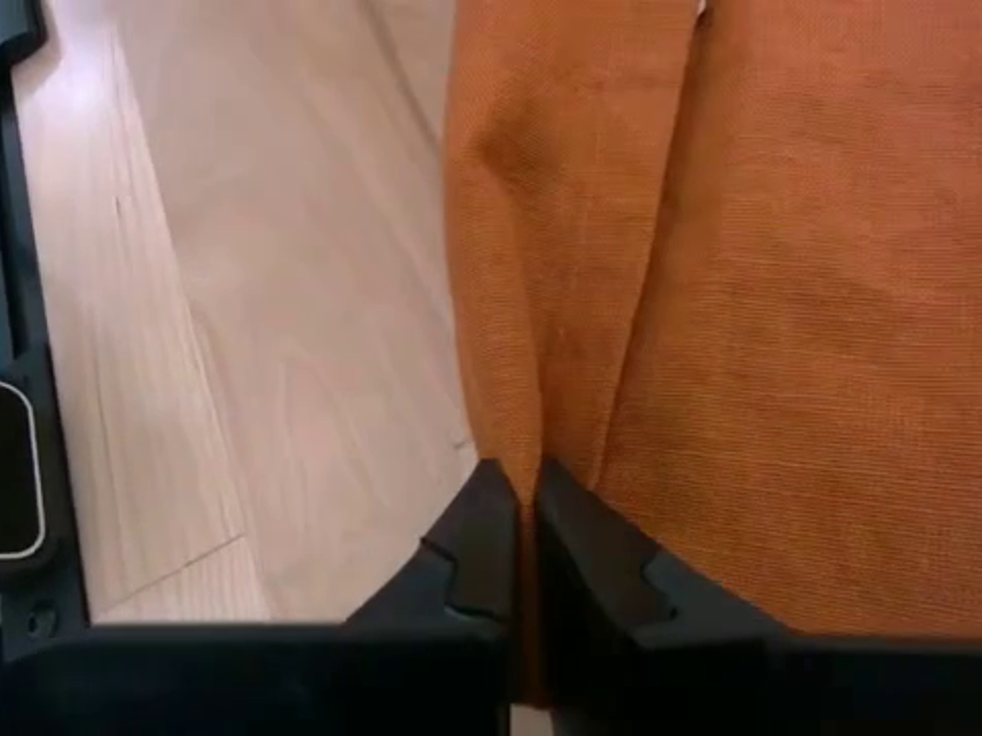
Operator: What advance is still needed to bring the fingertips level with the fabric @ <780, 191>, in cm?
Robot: 1.3
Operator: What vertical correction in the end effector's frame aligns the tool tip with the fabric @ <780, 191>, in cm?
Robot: 4.6 up
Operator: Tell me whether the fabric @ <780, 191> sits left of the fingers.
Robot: No.
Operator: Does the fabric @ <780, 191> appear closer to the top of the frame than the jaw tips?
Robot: Yes.
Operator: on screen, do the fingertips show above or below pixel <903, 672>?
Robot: Above.
